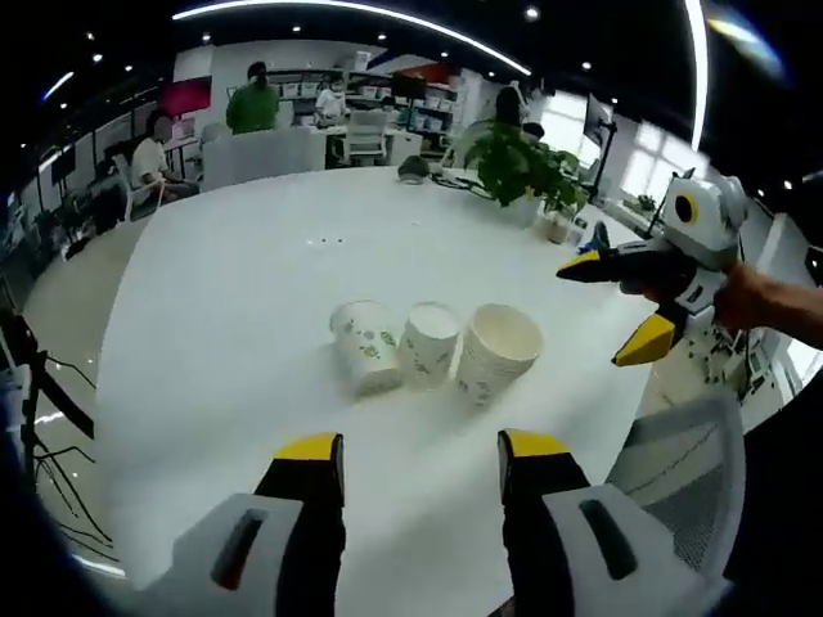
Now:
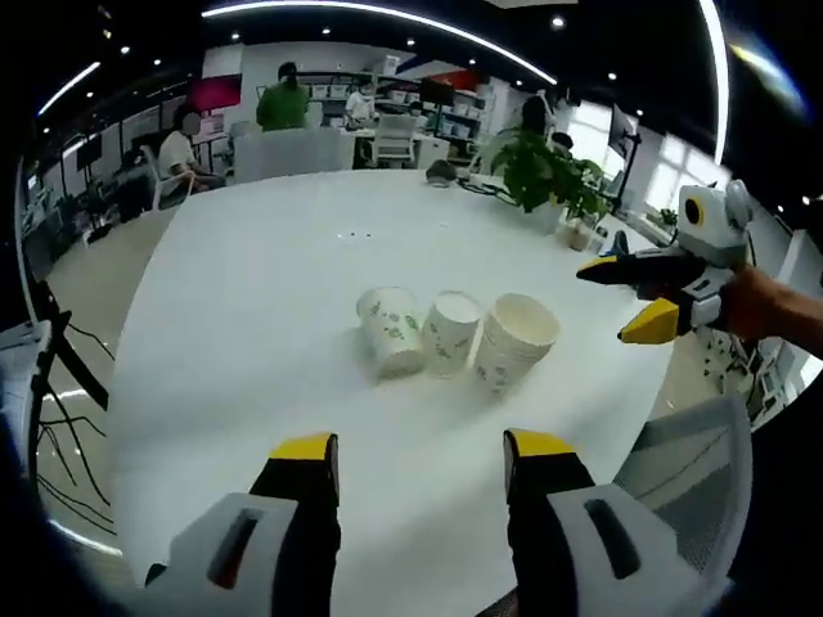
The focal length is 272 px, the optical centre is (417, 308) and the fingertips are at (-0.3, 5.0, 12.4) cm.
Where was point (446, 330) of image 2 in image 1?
[424, 346]
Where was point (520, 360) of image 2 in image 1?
[500, 375]
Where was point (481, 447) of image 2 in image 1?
[466, 458]
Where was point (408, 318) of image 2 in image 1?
[383, 334]
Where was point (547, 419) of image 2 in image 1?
[535, 424]
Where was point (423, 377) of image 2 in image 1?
[403, 392]
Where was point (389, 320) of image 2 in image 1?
[364, 339]
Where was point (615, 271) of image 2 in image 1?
[597, 269]
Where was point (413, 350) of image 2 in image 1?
[390, 368]
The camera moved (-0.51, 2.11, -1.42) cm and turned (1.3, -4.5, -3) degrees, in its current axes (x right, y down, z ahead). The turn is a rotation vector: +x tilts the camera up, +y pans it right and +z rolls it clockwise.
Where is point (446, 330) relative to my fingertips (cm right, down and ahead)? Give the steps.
In image 1: (424, 346)
Lens distortion: small
Corrected for the turn = (424, 346) rotated by (-1.3, 4.5, 3) degrees = (443, 353)
Shift in y = 353 - 330 = 23 px
Pixels from centre = 353 - 308 = 45 px
Depth = (focal length * move down - pixels from centre * move ahead) / shift = (272 * 2.11 - 45 * (-1.42)) / 23 = (573.92 - (-63.9)) / 23 = 637.82 / 23 = 27.7 cm
Right of the camera = (x - centre x) * depth / focal length = (446 - 417) * 27.7 / 272 = 3.0 cm
Down from the camera = (y - centre y) * depth / focal length = (330 - 308) * 27.7 / 272 = 2.2 cm
Offset = (right, down, depth) - fingertips = (3.0, 2.2, 27.7) - (-0.3, 5.0, 12.4) = (3.3, -2.8, 15.3) cm
If I closed now, would that point be between the fingertips? no
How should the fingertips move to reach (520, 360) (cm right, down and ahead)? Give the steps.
In image 1: (500, 375)
Lens distortion: small
Corrected for the turn = (500, 375) rotated by (-1.3, 4.5, 3) degrees = (521, 388)
Shift in y = 388 - 360 = 28 px
Pixels from centre = 388 - 308 = 80 px
Depth = (focal length * move down - pixels from centre * move ahead) / shift = (272 * 2.11 - 80 * (-1.42)) / 28 = (573.92 - (-113.6)) / 28 = 687.52 / 28 = 24.6 cm
Right of the camera ~ 9.9 cm
Down from the camera ~ 5.1 cm
Offset = (right, down, depth) - fingertips = (9.9, 5.1, 24.6) - (-0.3, 5.0, 12.4) = (10.2, 0.1, 12.2) cm
If I closed now, would that point be between the fingertips? no
